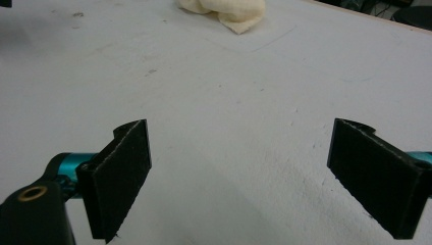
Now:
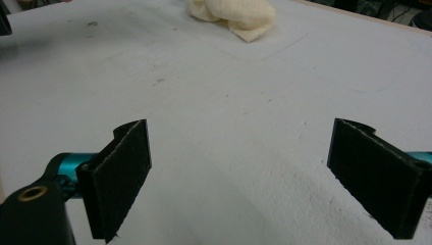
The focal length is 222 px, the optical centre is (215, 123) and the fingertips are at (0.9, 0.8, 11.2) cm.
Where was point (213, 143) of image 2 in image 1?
[207, 131]
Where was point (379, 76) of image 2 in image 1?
[365, 66]
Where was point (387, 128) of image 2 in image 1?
[373, 114]
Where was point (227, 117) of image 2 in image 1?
[221, 106]
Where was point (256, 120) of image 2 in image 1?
[249, 109]
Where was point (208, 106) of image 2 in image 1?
[201, 96]
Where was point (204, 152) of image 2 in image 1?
[199, 140]
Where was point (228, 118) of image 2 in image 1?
[222, 107]
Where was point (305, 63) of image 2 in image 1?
[294, 54]
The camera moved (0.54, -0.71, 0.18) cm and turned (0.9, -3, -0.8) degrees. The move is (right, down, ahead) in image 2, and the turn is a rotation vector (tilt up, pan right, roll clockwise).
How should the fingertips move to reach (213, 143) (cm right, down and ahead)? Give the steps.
Same point in image 1: (207, 131)
Lens distortion: small
With the camera's turn undone = (207, 131) rotated by (-0.9, 3, 0.8) degrees = (218, 134)
Parallax in y = 134 − 143 = -9 px, too small to triangulate
Depth by eye ≈ 18.9 cm
Right of the camera = (x − centre x) × depth / focal length = (213 − 215) × 18.9 / 222 = -0.2 cm
Down from the camera = (y − centre y) × depth / focal length = (143 − 123) × 18.9 / 222 = 1.7 cm
From the fingertips = (right, down, depth) − fingertips = (-0.2, 1.7, 18.9) − (0.9, 0.8, 11.2) = (-1.1, 0.9, 7.7) cm
Would the fingertips close on that exact spot? no
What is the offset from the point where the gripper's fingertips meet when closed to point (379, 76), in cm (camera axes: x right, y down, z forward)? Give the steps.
Same point in image 1: (365, 66)
Lens distortion: small
With the camera's turn undone = (365, 66) rotated by (-0.9, 3, 0.8) degrees = (383, 70)
Parallax in y = 70 − 76 = -6 px, too small to triangulate
Depth by eye ≈ 25.2 cm
Right of the camera ≈ 18.9 cm
Down from the camera ≈ -5.4 cm
From the fingertips = (right, down, depth) − fingertips = (18.9, -5.4, 25.2) − (0.9, 0.8, 11.2) = (18.0, -6.2, 14.0) cm
Would the fingertips close on that exact spot? no
